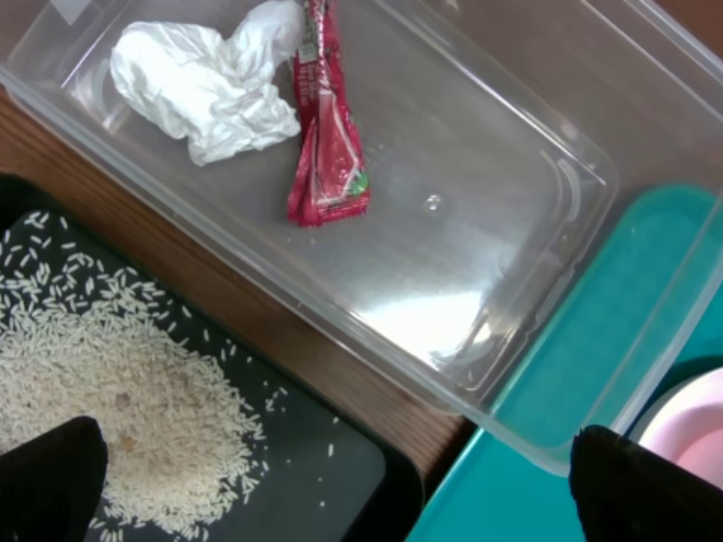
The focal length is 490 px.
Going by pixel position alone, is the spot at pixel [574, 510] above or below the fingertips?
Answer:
Below.
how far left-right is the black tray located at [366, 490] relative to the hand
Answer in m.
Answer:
Right: 0.015m.
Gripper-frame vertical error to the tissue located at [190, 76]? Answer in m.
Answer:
Up: 0.055m.
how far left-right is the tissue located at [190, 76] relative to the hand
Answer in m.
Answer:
Left: 0.067m.
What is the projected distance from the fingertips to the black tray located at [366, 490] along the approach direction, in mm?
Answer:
About 125mm.
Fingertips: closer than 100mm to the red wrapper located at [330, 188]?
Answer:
No.
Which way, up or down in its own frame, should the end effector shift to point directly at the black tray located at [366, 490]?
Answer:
Down.
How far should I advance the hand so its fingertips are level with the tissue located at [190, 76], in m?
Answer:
About 0.165m.
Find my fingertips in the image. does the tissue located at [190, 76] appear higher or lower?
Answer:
Higher.
